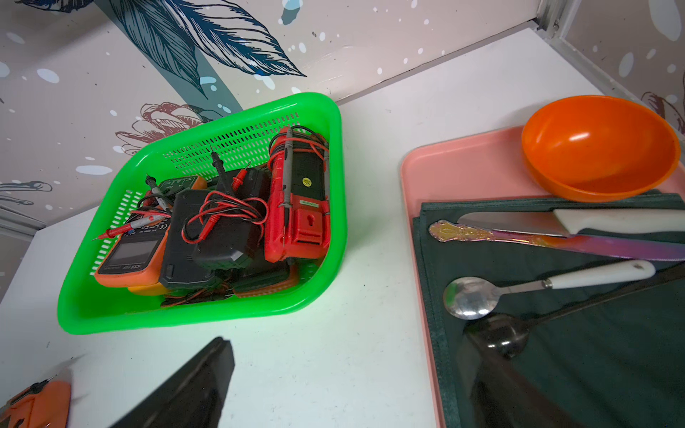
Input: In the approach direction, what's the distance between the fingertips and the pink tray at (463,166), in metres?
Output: 0.248 metres
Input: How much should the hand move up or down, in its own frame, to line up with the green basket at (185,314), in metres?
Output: down: 0.100 metres
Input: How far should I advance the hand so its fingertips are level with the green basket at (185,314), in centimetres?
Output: 10.3 centimetres
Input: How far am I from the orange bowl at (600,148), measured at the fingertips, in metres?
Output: 0.323 metres
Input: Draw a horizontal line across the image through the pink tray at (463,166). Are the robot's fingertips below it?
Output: yes
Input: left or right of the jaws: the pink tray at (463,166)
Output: right
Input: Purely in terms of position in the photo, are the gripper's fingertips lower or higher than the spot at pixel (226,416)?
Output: higher
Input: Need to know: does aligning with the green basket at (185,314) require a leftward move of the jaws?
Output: yes
